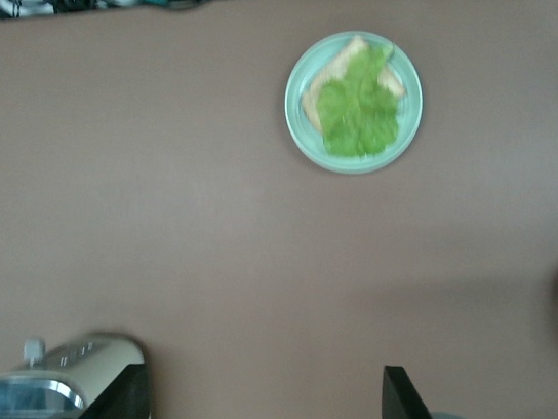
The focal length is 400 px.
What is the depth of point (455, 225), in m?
0.599
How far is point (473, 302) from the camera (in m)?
0.604
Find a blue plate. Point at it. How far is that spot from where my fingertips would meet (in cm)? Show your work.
Where the fingertips would meet: at (265, 390), depth: about 16.4 cm
Blue plate: at (320, 54), depth: about 58.4 cm
Forward = object depth - fingertip depth = 58.4 - 16.4 = 42.0 cm
Right of the fingertips: about 5.5 cm
Down from the fingertips: about -33.5 cm
Total distance = sqrt(forward^2 + right^2 + down^2) = sqrt(42.0^2 + 5.5^2 + (-33.5)^2) = 54.0 cm
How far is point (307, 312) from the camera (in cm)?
62.3
